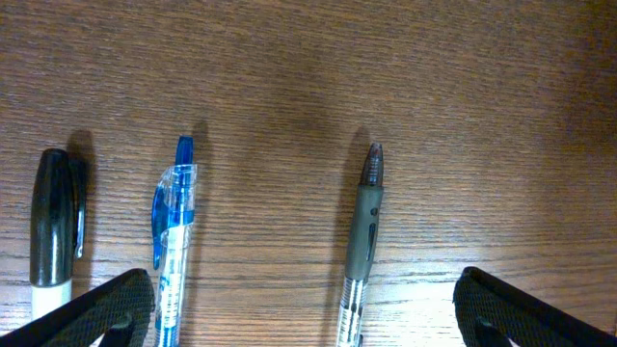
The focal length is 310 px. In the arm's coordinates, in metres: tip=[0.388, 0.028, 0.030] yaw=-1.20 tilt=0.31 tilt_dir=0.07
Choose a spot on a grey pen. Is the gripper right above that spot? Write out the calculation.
Grey pen: pixel (364, 223)
Where the gripper would land: (298, 237)
Gap right in the picture ≈ 0.026 m
Gap up in the picture ≈ 0.009 m
Picture right, in the arm's axes = (cos(yaw), sin(yaw)) = (cos(-1.20), sin(-1.20)) = (0.362, -0.932)
Picture up, in the arm's axes = (-sin(yaw), cos(yaw)) = (0.932, 0.362)
Move = gap right × picture right + gap up × picture up = 0.026 × (0.362, -0.932) + 0.009 × (0.932, 0.362) = (0.018, -0.021) m
Goal = tip + move = (0.388, 0.028) + (0.018, -0.021) = (0.406, 0.007) m
Distance to move = √(0.018² + (-0.021)²) = 0.028 m
Lined up (within 0.02 m)? 0.028 ≥ 0.02, so no
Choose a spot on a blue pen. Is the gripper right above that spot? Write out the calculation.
Blue pen: pixel (174, 194)
Where the gripper would land: (298, 237)
Gap right in the picture ≈ -0.046 m
Gap up in the picture ≈ 0.021 m
Picture right, in the arm's axes = (cos(yaw), sin(yaw)) = (cos(-1.20), sin(-1.20)) = (0.362, -0.932)
Picture up, in the arm's axes = (-sin(yaw), cos(yaw)) = (0.932, 0.362)
Move = gap right × picture right + gap up × picture up = -0.046 × (0.362, -0.932) + 0.021 × (0.932, 0.362) = (0.003, 0.050) m
Goal = tip + move = (0.388, 0.028) + (0.003, 0.050) = (0.391, 0.078) m
Distance to move = √(0.003² + 0.050²) = 0.050 m
Lined up (within 0.02 m)? 0.050 ≥ 0.02, so no
